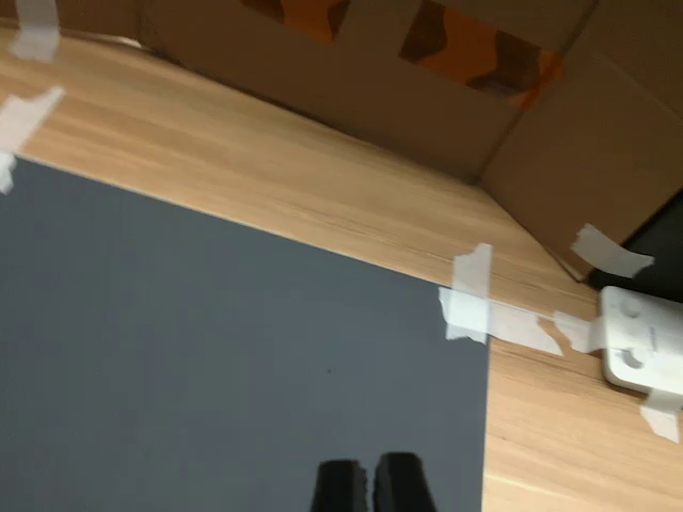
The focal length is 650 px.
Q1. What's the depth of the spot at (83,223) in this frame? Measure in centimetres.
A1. 44.4 centimetres

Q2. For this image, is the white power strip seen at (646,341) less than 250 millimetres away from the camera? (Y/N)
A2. N

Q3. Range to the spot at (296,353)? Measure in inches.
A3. 16.9 inches

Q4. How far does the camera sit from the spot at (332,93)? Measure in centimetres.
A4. 53.4 centimetres

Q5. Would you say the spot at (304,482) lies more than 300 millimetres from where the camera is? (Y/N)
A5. Y

